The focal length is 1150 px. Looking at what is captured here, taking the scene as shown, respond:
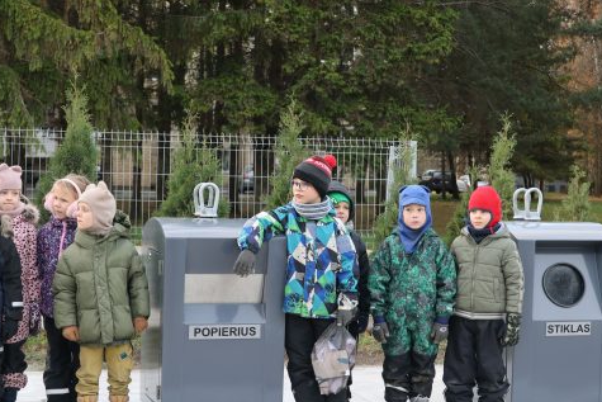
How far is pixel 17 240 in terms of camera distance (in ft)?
22.9

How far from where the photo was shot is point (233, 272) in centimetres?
702

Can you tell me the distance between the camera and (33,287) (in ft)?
22.9

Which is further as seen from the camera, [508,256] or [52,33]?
[52,33]

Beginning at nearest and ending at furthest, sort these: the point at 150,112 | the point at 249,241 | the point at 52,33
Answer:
the point at 249,241, the point at 52,33, the point at 150,112

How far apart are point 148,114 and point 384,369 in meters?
16.4

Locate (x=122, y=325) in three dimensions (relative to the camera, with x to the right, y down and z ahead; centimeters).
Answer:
(-104, 72, 673)

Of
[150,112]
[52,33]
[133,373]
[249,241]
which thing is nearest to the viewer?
[249,241]

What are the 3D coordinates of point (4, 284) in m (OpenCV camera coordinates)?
(-1.72, 0.48, 6.67)

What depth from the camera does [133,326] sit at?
6.84 m

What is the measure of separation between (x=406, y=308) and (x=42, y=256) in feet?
7.41

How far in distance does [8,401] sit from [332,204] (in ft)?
7.62

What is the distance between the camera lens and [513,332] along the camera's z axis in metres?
7.18

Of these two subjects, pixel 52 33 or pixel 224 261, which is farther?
pixel 52 33

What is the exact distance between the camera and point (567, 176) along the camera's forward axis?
148 ft

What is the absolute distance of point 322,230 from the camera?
701 cm

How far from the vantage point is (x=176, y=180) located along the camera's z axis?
45.7 ft

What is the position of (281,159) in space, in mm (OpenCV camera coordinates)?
(-231, -507, 13964)

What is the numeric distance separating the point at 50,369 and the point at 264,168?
11.5 metres

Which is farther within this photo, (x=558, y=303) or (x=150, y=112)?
(x=150, y=112)

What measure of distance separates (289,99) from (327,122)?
90 centimetres

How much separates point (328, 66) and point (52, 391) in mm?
16936

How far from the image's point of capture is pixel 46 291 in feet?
23.1
